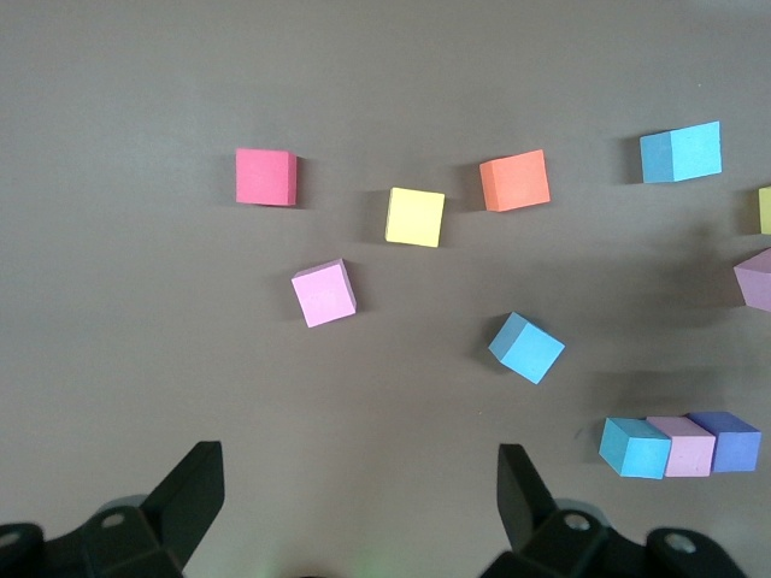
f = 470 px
how much up/down does the arm need to go, in the end effector's frame, to face the pink block at (266, 174) straight on
Options: up: 6.5 in | down: 6.5 in
up: 6.5 in
Should the hand be moved left or right to match up with the pink block at (266, 174)?
Options: left | right
left
If the hand keeps moving straight where it points, how far until the fingertips are level with the pink block at (266, 174)?
Options: 22.1 in | 14.8 in
14.8 in
